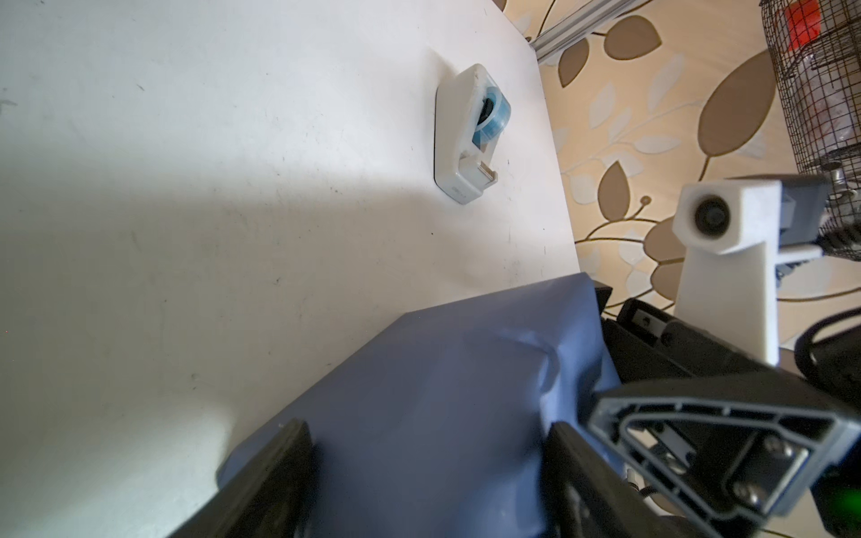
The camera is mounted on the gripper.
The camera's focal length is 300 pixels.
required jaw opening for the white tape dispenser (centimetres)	6
